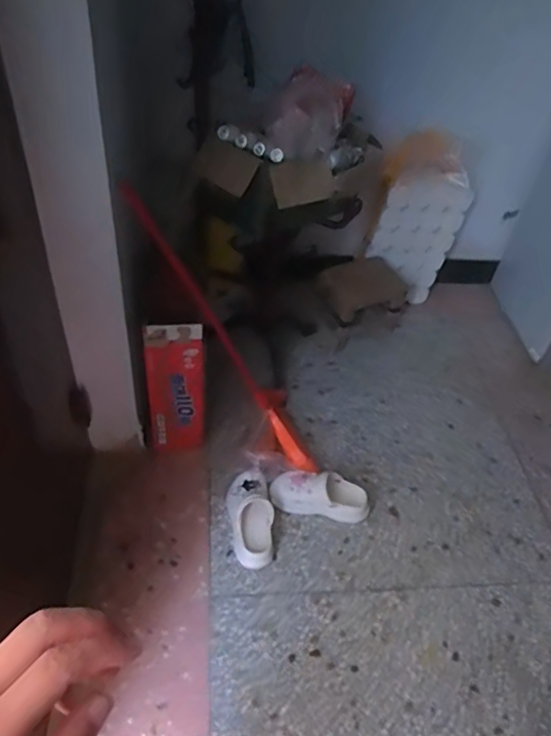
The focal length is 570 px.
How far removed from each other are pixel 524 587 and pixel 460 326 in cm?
101.9

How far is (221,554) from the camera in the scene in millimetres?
1471

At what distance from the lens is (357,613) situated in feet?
4.59

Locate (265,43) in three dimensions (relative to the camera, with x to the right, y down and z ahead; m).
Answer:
(-0.027, -0.906, 1.602)

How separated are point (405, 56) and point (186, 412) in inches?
51.14

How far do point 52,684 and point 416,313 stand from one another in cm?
207.0

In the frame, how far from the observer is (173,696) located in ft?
4.09

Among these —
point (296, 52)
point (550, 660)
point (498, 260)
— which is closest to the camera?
point (550, 660)

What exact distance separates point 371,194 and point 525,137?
560mm

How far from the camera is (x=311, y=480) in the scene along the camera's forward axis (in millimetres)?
1542

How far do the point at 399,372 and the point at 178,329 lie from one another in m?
0.90

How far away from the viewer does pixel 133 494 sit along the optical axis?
155.6cm

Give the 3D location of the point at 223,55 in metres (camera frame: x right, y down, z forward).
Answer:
(-0.133, -0.801, 1.471)

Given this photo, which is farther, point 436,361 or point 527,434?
point 436,361

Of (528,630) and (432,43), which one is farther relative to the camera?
(432,43)

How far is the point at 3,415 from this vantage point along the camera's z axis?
1545 millimetres

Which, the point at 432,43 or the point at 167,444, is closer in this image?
the point at 167,444

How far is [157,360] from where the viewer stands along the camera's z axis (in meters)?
1.44

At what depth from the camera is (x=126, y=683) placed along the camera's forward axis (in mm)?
1244

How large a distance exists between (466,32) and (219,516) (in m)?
1.64

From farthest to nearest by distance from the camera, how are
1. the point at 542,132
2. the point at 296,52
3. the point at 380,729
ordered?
the point at 542,132 > the point at 296,52 > the point at 380,729

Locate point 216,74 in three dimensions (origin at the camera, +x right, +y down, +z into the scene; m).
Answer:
(-0.154, -0.765, 1.494)

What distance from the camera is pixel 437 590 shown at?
4.769 ft
